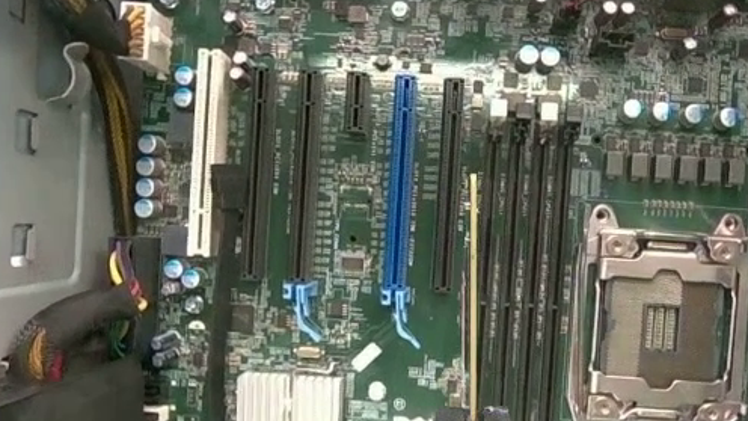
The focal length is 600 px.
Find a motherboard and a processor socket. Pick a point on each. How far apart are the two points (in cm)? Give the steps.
Motherboard: at (628, 127), depth ≈ 25.5 cm
Processor socket: at (662, 298), depth ≈ 25.4 cm
Difference in the image plane ≈ 7.5 cm
Depth difference = 25.5 − 25.4 = 0.1 cm
Total distance = √(difference in the image plane² + depth difference²) = √(7.5² + 0.1²) = 7.5 cm
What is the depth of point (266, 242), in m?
0.256
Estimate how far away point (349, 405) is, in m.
0.260
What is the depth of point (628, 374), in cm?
25.5
